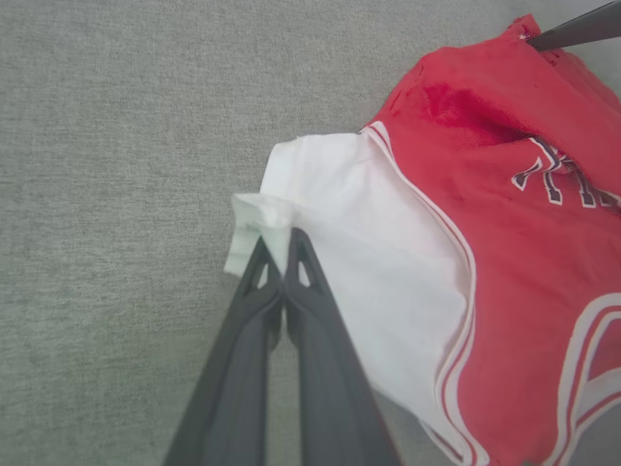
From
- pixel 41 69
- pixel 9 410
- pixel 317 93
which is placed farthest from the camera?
pixel 317 93

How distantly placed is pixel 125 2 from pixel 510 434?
0.945 ft

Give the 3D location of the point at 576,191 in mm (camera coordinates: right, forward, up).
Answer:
(175, 235, 27)

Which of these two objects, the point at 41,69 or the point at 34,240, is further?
the point at 41,69

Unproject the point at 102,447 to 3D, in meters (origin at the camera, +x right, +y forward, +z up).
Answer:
(-0.074, 0.127, -0.077)

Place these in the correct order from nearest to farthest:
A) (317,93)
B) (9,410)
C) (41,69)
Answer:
(9,410)
(41,69)
(317,93)

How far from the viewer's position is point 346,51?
221 millimetres

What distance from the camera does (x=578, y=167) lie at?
231 mm

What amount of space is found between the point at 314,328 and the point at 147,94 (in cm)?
15.3

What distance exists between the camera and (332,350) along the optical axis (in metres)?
0.068

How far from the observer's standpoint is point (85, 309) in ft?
0.444

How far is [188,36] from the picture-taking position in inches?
7.39

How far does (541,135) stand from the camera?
219 millimetres

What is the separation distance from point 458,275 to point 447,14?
21.4cm

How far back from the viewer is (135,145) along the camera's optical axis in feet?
0.521

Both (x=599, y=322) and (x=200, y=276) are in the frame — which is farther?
(x=599, y=322)

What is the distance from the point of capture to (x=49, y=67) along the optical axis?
6.19 inches

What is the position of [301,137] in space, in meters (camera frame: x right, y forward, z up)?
(-0.004, 0.180, 0.049)

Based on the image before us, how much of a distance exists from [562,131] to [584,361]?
14.0 centimetres

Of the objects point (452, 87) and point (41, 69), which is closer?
point (41, 69)

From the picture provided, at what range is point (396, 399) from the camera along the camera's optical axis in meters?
0.153

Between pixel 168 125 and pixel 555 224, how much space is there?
221 mm

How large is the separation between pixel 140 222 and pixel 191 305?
4.2 cm
